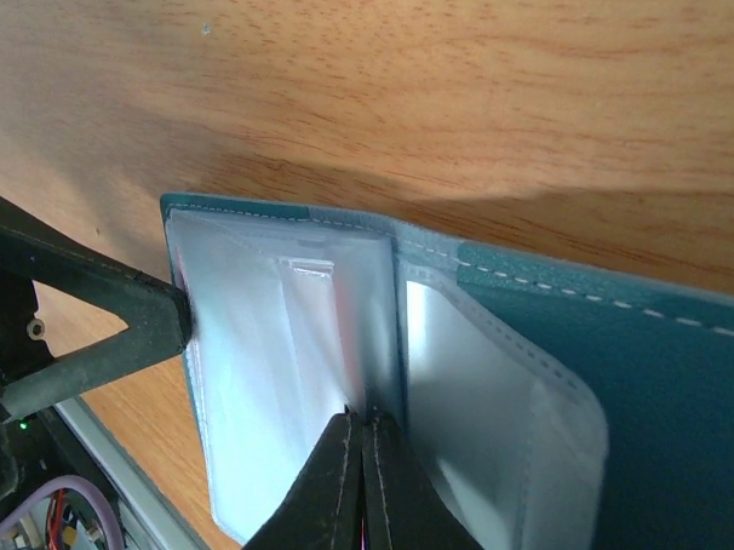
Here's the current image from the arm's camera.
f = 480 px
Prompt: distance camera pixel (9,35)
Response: Its depth is about 18.9 centimeters.

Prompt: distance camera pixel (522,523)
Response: Its depth is about 7.8 centimeters.

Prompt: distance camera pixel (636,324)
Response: Its depth is about 6.1 centimeters.

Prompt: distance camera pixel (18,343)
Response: Its depth is about 13.6 centimeters.

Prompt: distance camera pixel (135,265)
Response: Its depth is about 17.0 centimeters.

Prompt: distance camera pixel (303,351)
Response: Its depth is about 9.2 centimeters.

